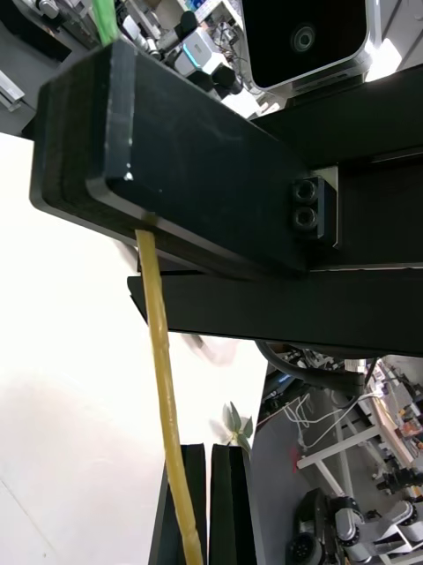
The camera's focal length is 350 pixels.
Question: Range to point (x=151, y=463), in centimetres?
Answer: 43.6 centimetres.

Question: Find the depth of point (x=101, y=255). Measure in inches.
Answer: 24.4 inches.

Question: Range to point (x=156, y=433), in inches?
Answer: 18.7 inches.

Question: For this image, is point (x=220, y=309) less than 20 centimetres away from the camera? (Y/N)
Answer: Y.

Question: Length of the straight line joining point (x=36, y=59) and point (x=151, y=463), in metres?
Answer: 3.606 metres.

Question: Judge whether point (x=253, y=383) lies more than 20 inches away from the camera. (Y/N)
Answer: Y.

